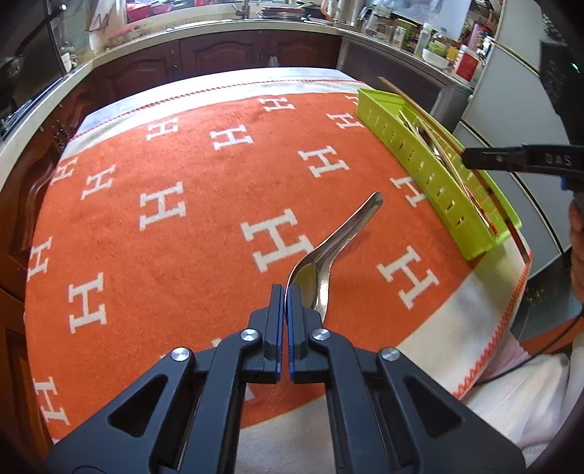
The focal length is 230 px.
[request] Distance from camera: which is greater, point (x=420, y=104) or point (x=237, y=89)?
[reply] Point (x=420, y=104)
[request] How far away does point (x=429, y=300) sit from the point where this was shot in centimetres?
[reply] 15.5 cm
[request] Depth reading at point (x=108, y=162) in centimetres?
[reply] 21.2 cm
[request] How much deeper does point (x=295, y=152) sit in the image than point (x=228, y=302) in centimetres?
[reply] 9.7 cm
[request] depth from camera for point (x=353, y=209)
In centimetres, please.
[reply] 20.2 cm
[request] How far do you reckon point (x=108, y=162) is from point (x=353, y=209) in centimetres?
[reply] 29.9 cm
